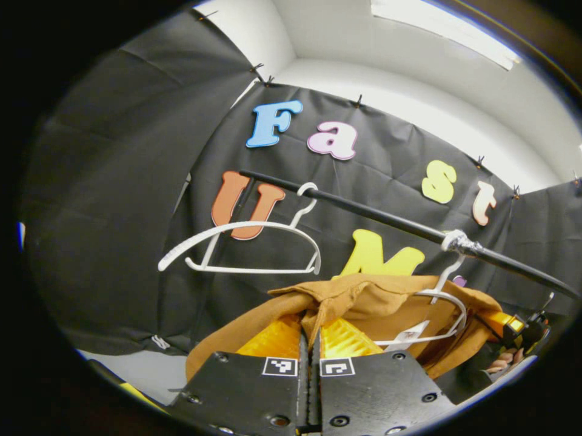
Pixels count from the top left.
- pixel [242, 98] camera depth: 85.2 cm
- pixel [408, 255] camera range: 61.1 cm
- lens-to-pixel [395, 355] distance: 5.6 cm
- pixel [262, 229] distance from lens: 71.9 cm
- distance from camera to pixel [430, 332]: 16.0 cm
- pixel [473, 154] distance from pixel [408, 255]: 70.6 cm
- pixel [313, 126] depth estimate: 76.6 cm
